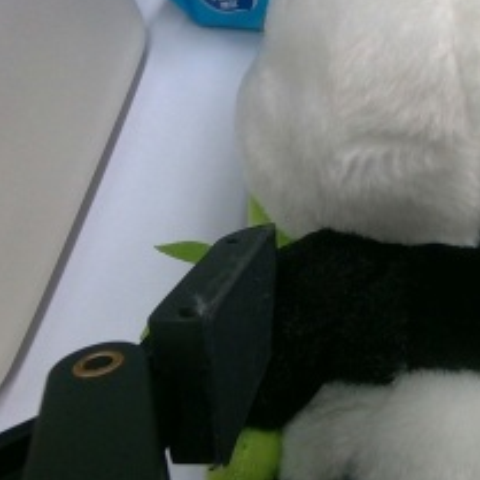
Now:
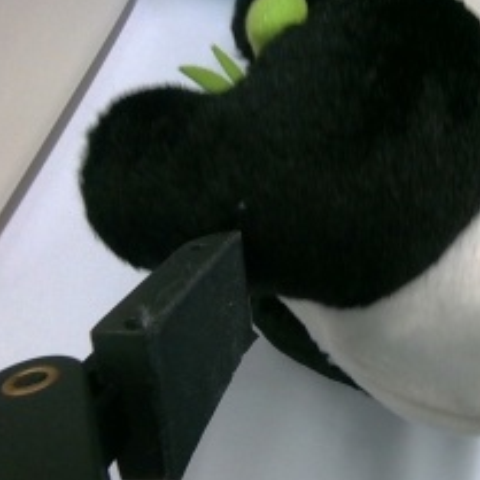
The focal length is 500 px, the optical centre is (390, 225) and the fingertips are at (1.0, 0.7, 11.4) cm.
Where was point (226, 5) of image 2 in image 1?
[236, 52]
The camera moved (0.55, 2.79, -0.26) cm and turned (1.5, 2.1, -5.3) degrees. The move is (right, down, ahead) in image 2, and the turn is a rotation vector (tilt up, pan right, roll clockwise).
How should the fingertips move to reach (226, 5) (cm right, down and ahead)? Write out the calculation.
Match in image 1: (236, 52)
Lens distortion: small
With the camera's turn undone = (236, 52) rotated by (-1.5, -2.1, 5.3) degrees = (233, 50)
Parallax in y = 50 - 5 = 45 px
Pixels from centre = 50 - 225 = -175 px
Depth = (focal length × move down - pixels from centre × move ahead) / parallax = (500 × 2.79 - (-175) × (-0.26)) / 45 = (1395 - 45.5) / 45 = 1349.5 / 45 = 30.0 cm
Right of the camera = (x - centre x) × depth / focal length = (226 - 390) × 30.0 / 500 = -9.8 cm
Down from the camera = (y - centre y) × depth / focal length = (5 - 225) × 30.0 / 500 = -13.2 cm
Offset = (right, down, depth) - fingertips = (-9.8, -13.2, 30.0) - (1.0, 0.7, 11.4) = (-10.8, -13.9, 18.6) cm
Between the fingers? no
